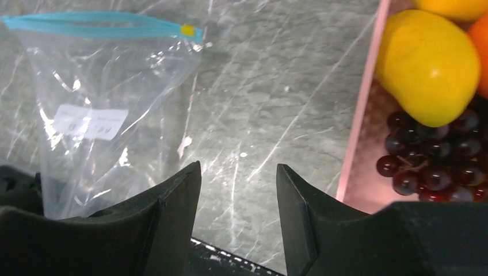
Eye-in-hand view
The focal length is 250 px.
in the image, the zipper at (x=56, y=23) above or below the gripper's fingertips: Above.
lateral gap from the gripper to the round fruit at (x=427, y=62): Right: 12.6 centimetres.
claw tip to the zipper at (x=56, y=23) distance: 31.4 centimetres.
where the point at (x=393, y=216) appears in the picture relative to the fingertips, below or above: Below.
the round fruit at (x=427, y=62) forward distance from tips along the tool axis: 6.3 centimetres.
